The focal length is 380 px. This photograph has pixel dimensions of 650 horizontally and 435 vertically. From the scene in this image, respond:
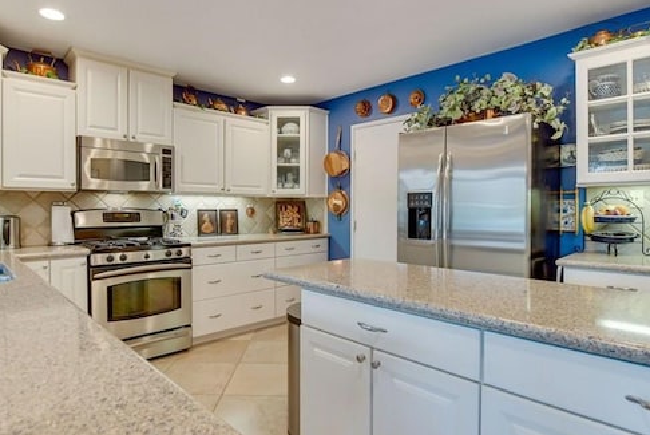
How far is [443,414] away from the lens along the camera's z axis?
1.21 m

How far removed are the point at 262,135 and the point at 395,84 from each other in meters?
1.48

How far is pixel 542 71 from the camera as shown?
281 centimetres

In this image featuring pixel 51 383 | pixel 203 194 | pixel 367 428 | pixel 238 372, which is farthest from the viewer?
pixel 203 194

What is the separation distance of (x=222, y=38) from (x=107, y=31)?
771 millimetres

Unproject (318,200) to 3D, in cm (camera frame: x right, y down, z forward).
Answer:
(-8, -22, 453)

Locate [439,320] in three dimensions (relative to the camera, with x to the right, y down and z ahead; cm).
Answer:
(35, 31, 120)

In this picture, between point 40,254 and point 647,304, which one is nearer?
point 647,304

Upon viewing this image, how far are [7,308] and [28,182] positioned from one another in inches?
79.2

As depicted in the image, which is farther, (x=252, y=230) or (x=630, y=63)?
(x=252, y=230)

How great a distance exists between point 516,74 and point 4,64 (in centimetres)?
392

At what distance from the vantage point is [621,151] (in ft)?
7.84

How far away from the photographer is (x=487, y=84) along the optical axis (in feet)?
10.1

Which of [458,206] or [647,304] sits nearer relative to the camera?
[647,304]

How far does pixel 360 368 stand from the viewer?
1432 millimetres

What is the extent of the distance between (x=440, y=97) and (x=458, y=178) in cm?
100

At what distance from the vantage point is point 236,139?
152 inches

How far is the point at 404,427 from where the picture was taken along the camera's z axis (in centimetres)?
132

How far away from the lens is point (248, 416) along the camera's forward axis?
7.44 feet

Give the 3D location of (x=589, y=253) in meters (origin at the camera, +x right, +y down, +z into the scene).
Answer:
(1.73, 0.23, 2.57)

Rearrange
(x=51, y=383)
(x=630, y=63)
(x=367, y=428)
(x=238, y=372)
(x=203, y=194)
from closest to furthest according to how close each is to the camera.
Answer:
(x=51, y=383) → (x=367, y=428) → (x=630, y=63) → (x=238, y=372) → (x=203, y=194)

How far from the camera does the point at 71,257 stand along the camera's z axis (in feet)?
8.55

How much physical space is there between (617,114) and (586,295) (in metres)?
1.73
